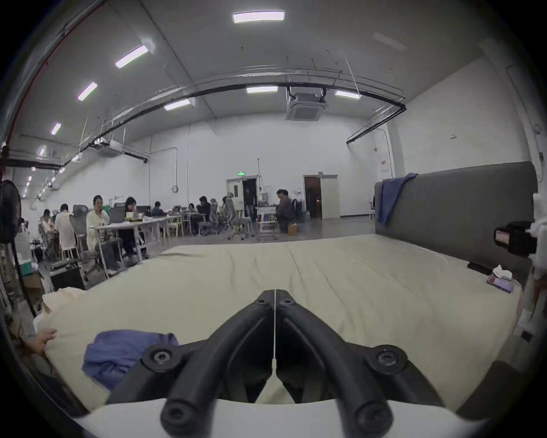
More than 11 m between the camera and the point at (148, 144)? Return a boolean.
=> false
Give an estimate of the distance between the point at (216, 123) and the point at (200, 192). Give it in m.
=> 3.48
Please estimate how far the point at (278, 239) lies from the point at (278, 280). Give it in m.
=> 3.21
Distance of the point at (200, 192) from the lens, in m?
=> 7.01
